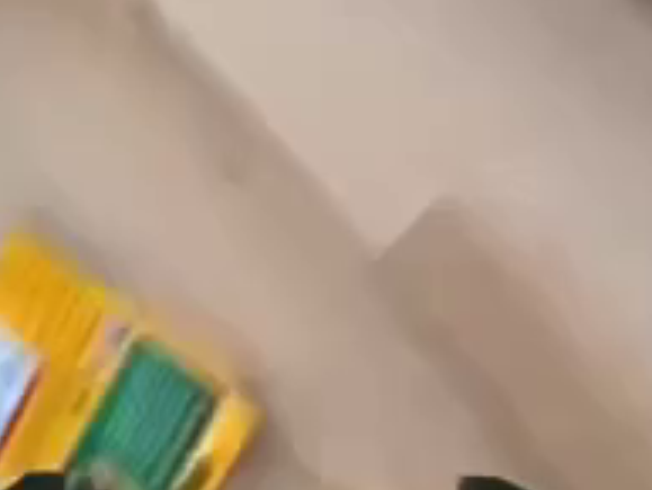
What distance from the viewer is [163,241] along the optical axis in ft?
1.03

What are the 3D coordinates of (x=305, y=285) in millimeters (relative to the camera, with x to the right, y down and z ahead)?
(-7, 11, 295)

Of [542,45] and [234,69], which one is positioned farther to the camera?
[234,69]

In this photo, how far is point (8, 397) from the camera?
319mm

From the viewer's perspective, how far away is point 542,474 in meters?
0.27

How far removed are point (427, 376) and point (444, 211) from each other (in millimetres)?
42

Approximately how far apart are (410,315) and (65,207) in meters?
0.12

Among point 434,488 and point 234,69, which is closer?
point 434,488

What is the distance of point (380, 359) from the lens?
0.28 metres

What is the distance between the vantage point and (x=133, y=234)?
0.32 meters

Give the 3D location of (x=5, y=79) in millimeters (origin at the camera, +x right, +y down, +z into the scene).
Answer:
(-104, -53, 345)

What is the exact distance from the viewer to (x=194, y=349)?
30.5 cm

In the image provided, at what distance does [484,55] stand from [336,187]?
0.162 feet

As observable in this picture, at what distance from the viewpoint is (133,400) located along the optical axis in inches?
11.87

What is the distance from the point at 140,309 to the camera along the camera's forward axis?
31.4 centimetres

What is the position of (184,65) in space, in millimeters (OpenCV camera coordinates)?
(-42, -52, 319)

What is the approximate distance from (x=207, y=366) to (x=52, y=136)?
0.09 meters

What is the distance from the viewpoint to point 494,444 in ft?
0.89

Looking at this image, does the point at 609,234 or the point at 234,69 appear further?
the point at 234,69

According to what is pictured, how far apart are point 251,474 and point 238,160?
0.09 m

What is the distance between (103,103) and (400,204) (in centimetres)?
10.1
